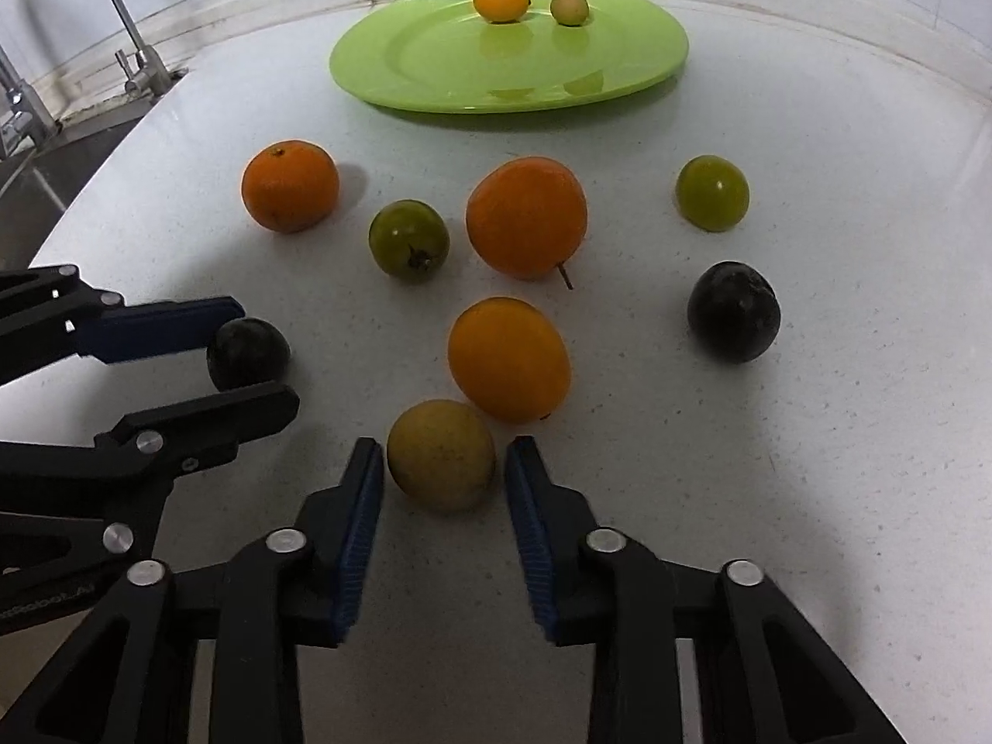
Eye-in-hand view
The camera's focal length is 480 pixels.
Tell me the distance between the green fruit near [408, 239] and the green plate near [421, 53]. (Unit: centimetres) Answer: roughly 18.7 cm
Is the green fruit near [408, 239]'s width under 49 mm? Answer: yep
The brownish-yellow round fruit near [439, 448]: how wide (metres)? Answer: 0.027 m, roughly.
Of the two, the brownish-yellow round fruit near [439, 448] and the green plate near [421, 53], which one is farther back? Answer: I think the green plate.
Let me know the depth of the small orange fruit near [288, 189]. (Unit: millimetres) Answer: Close to 176 mm.
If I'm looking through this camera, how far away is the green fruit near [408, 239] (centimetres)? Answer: Maybe 15.3 cm.
